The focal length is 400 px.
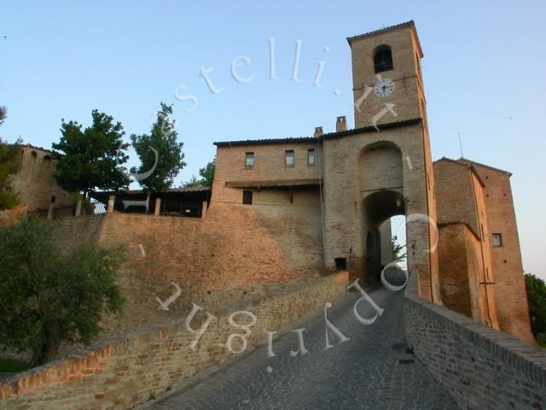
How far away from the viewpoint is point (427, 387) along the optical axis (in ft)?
21.7

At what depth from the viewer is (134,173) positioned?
80.1ft

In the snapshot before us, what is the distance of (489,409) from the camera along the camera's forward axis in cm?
471

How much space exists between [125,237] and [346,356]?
47.3 feet

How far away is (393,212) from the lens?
1045 inches

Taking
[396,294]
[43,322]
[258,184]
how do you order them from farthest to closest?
1. [258,184]
2. [396,294]
3. [43,322]

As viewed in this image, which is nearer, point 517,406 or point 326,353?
point 517,406

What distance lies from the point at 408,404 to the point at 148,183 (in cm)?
2060

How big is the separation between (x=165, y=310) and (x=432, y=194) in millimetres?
15518

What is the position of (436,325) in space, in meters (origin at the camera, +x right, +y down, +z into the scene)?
(2.85, 2.09, 6.93)

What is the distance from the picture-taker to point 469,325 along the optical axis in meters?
5.73

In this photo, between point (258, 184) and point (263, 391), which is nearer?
point (263, 391)

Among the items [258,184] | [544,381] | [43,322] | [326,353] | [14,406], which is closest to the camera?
[544,381]

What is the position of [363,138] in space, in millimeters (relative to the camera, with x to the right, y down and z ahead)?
(5068, -3723, 22375)

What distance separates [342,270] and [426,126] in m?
10.7

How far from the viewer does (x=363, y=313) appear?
13.6 meters

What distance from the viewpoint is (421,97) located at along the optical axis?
2586cm

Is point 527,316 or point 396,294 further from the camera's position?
point 527,316

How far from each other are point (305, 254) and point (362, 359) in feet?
44.3

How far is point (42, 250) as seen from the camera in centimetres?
1216

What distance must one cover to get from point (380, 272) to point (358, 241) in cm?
601

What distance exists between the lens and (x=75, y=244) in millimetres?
20281

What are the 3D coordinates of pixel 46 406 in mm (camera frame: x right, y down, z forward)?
(-3075, 2727, 5395)
